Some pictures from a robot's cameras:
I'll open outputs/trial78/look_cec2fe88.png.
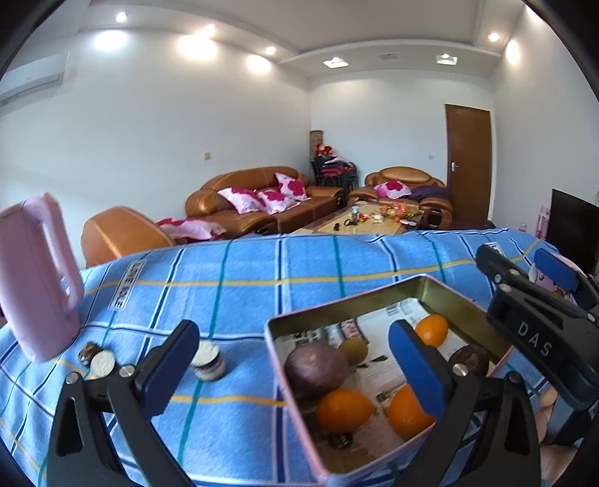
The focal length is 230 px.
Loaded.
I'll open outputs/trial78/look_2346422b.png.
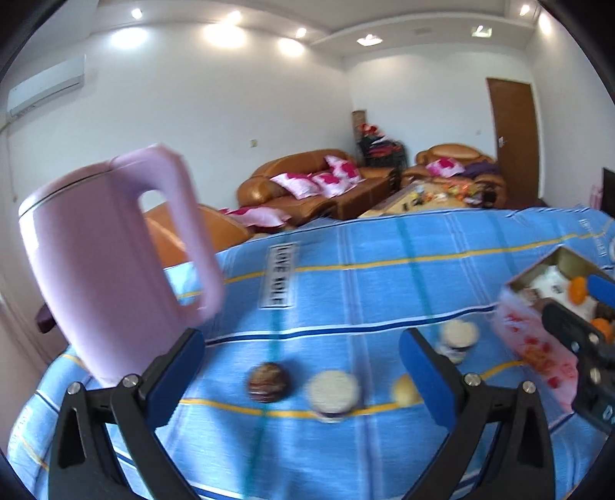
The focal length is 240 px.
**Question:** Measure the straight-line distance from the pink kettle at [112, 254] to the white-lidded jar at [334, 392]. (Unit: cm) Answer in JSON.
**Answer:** {"estimate_cm": 18.9}

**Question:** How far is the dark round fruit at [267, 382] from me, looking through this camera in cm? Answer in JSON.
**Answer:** {"estimate_cm": 16.5}

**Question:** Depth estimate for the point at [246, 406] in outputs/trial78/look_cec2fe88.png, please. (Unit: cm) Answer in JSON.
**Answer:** {"estimate_cm": 15.5}

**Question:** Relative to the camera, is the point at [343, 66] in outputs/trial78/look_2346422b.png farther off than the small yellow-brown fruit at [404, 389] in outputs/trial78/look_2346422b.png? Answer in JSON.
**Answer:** {"estimate": true}

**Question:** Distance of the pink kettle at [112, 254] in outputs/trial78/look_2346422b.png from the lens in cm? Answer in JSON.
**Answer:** {"estimate_cm": 13.5}

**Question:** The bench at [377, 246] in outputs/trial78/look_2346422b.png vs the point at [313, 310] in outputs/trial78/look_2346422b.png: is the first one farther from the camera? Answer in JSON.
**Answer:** {"estimate": true}

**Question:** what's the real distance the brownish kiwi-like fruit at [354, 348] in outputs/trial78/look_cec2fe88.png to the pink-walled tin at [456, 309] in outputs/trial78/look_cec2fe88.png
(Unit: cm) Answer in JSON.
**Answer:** {"estimate_cm": 13.0}

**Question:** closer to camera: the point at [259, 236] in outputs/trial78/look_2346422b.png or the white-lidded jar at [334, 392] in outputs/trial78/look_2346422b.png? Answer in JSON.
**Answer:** {"estimate": "white-lidded jar at [334, 392] in outputs/trial78/look_2346422b.png"}

